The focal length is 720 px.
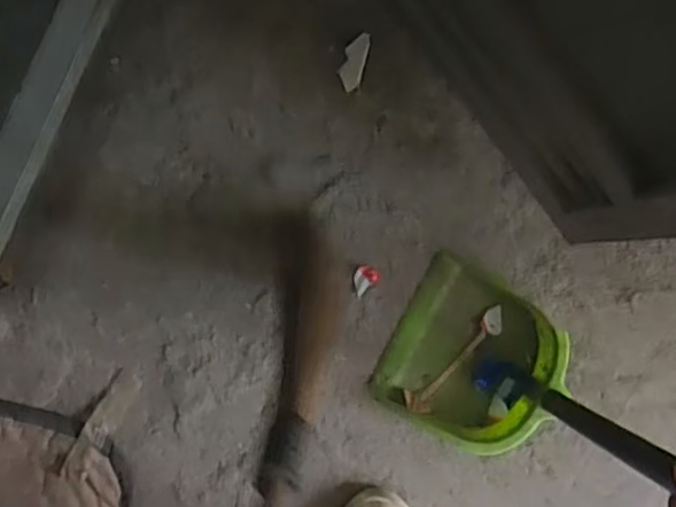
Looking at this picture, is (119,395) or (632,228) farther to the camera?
(119,395)

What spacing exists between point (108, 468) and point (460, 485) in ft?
1.631

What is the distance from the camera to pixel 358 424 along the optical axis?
1030 mm

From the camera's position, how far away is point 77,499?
3.275ft

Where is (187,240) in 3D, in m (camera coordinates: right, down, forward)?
(-0.214, -0.019, 1.023)

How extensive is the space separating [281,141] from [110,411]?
450 mm

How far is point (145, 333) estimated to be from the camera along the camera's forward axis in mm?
1009

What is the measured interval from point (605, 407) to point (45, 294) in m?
0.805

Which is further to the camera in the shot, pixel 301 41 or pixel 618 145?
pixel 301 41

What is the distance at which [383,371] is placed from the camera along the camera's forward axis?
1.027m

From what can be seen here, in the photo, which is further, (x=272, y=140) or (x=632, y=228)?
(x=272, y=140)

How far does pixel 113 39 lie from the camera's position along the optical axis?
99.7 centimetres

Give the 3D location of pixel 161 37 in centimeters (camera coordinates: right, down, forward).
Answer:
(-24.6, -30.1, 99.9)

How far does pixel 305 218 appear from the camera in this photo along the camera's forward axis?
1.010 meters

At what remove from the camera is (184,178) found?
1022mm

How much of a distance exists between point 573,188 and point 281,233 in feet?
1.318

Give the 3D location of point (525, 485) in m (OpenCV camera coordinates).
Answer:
(0.264, 0.329, 1.033)

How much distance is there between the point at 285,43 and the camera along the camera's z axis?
101.5cm

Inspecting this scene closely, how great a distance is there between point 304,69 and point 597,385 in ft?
2.004

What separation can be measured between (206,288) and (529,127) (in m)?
0.488

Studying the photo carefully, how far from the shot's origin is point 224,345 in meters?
1.018
